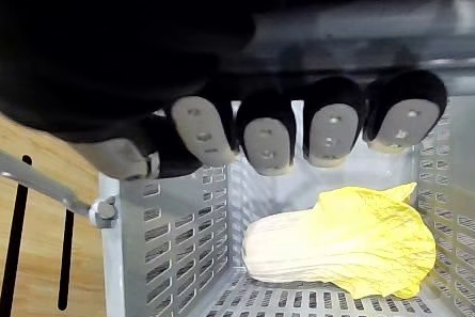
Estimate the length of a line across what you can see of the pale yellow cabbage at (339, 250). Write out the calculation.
Physical size ≈ 10.2 cm
Endpoints: (335, 188), (342, 289)
Size in the image = √((342 − 335)² + (289 − 188)²) = 101 px
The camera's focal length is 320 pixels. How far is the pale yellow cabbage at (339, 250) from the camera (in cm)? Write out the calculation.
Distance from the camera = focal length × physical size ÷ size in the image = 320 × 10.2 ÷ 101 = 32.3 cm
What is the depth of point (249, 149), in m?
0.09
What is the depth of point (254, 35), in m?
0.07
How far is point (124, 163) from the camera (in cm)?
9.0
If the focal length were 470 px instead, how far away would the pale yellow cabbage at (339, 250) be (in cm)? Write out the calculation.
Distance from the camera = focal length × physical size ÷ size in the image = 470 × 10.2 ÷ 101 = 47.5 cm
